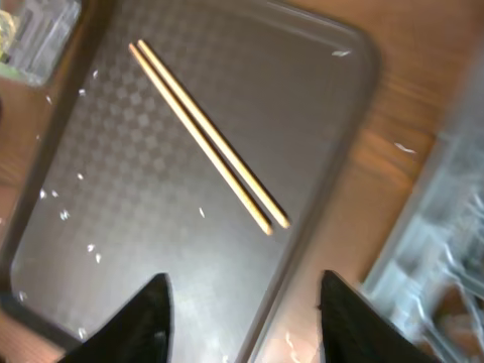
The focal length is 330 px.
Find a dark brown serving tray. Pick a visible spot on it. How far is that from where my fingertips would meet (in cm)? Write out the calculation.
Where the fingertips would meet: at (247, 299), depth ≈ 9.5 cm
Dark brown serving tray: at (144, 216), depth ≈ 33.8 cm
Forward = object depth - fingertip depth = 33.8 - 9.5 = 24.3 cm
Right of the fingertips ≈ -10.7 cm
Down from the fingertips ≈ 0.3 cm
Distance = sqrt(forward^2 + right^2 + down^2) = sqrt(24.3^2 + (-10.7)^2 + 0.3^2) = 26.6 cm
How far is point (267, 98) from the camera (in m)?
0.32
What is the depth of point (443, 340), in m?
0.28
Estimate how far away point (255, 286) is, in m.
0.32
